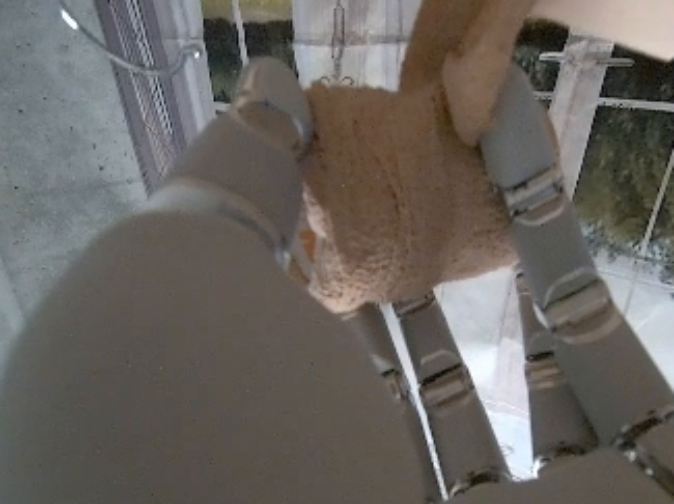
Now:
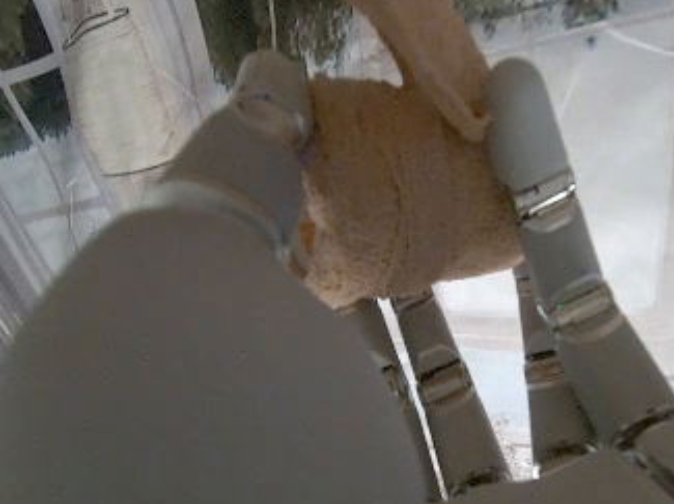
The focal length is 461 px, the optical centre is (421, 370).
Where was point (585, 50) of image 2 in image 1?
[668, 298]
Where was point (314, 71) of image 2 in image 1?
hidden
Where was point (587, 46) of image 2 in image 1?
[670, 297]
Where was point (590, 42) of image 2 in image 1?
[672, 295]
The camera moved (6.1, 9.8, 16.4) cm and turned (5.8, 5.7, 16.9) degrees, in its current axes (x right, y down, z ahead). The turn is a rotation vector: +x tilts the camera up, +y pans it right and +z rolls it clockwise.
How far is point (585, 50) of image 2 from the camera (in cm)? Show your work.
Match in image 1: (668, 298)
Lens distortion: small, but non-square pixels can throw off triangulation
Depth ≈ 26.4 cm
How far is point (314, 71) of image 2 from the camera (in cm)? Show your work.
Match in image 1: hidden, so can't triangulate
Depth ≈ 33.3 cm
